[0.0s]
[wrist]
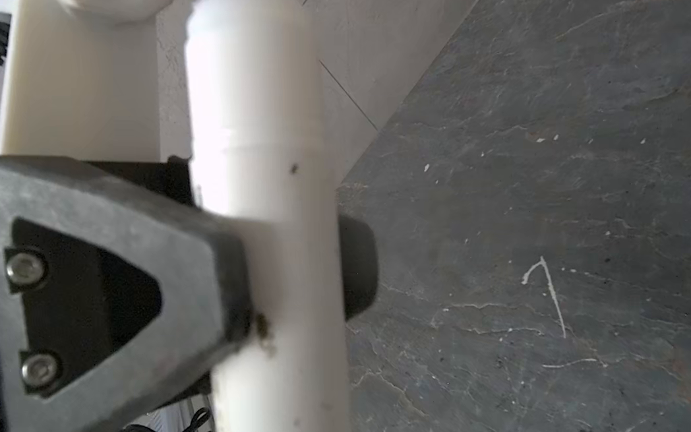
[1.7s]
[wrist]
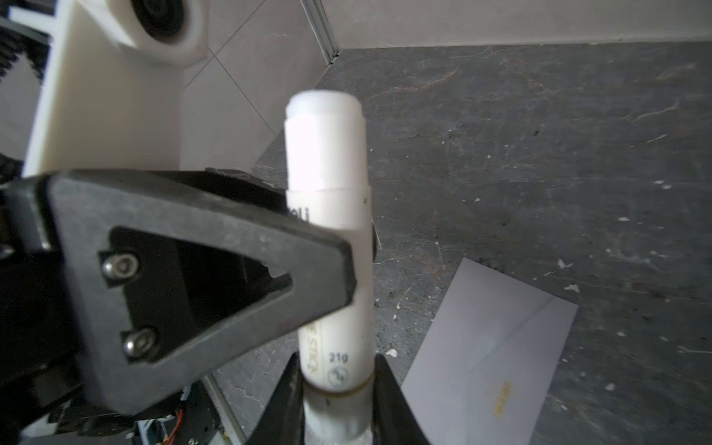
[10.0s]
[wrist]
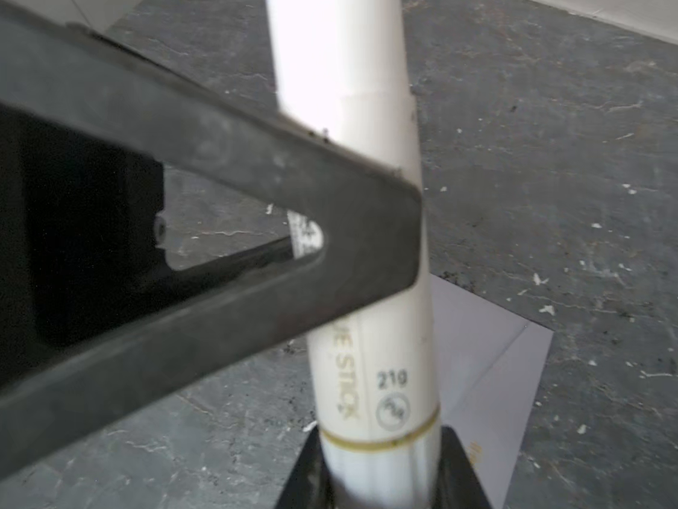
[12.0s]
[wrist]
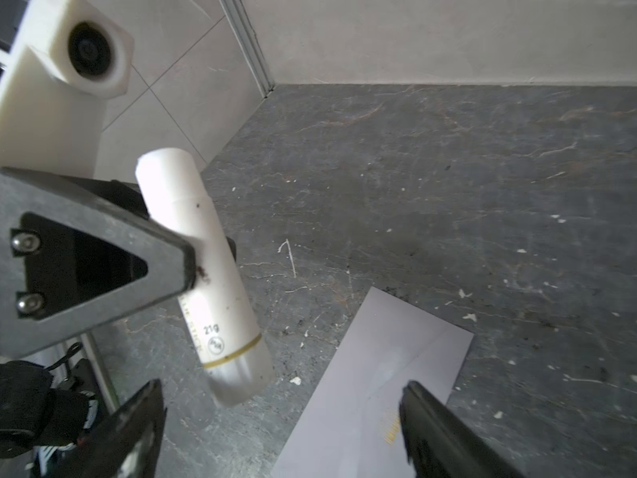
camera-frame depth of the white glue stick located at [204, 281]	9.2 cm
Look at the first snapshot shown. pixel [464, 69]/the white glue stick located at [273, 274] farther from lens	pixel [464, 69]
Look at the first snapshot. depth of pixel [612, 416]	27.4 cm
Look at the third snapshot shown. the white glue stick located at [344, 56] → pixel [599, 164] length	38.8 cm
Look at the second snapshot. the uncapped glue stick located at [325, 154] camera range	6.4 cm
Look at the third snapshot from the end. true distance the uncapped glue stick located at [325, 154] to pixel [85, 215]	6.3 cm
